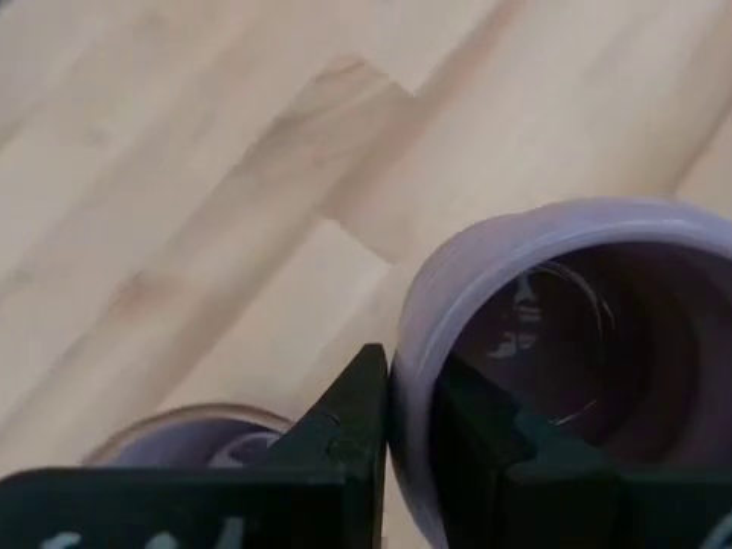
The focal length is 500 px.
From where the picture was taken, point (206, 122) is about 24.4 cm away.
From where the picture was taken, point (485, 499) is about 6.7 cm away.
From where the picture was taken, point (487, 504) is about 6.7 cm away.
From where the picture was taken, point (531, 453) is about 6.1 cm away.
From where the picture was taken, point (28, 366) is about 21.4 cm away.
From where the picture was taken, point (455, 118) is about 25.9 cm away.
